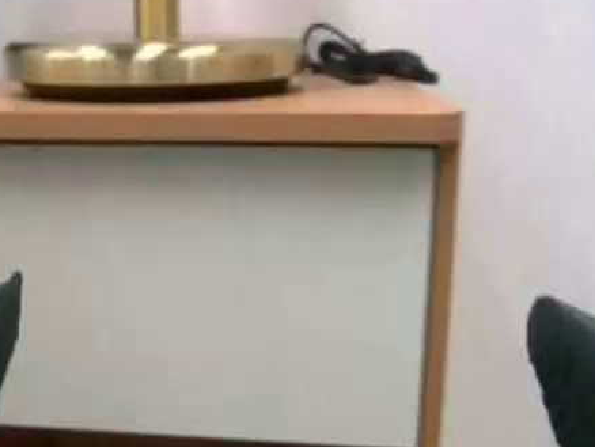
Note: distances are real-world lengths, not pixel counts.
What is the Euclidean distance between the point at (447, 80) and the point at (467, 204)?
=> 0.101 m.
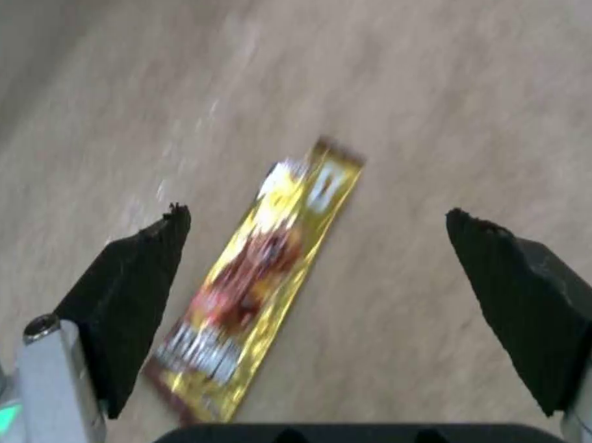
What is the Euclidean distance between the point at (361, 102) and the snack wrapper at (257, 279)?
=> 0.174 m.
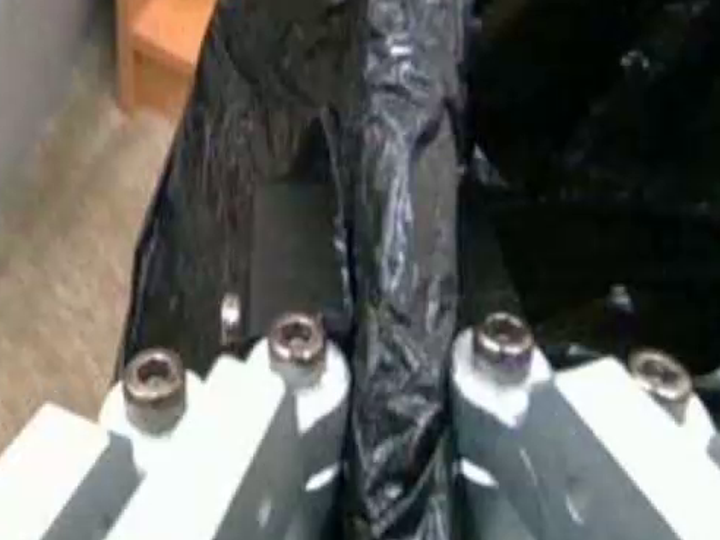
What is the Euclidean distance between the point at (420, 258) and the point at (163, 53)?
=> 0.469 m.
